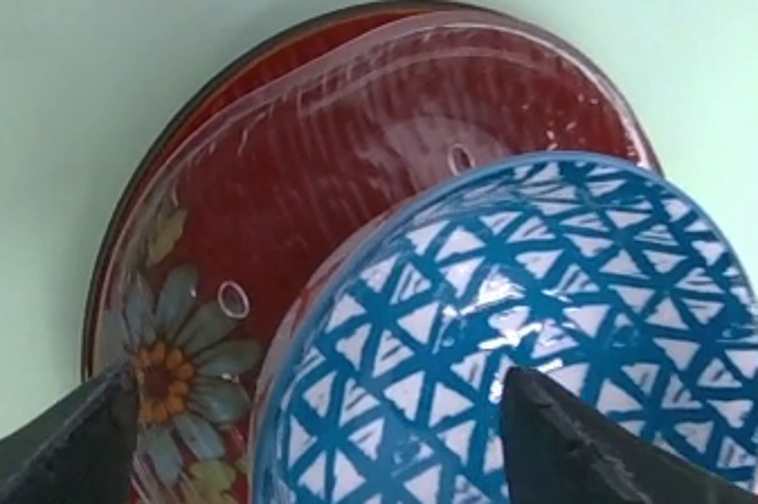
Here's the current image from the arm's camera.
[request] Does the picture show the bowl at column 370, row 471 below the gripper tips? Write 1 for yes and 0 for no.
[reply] 1
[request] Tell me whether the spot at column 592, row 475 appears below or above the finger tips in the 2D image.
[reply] below
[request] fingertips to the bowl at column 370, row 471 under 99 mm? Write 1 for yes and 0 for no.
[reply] 1
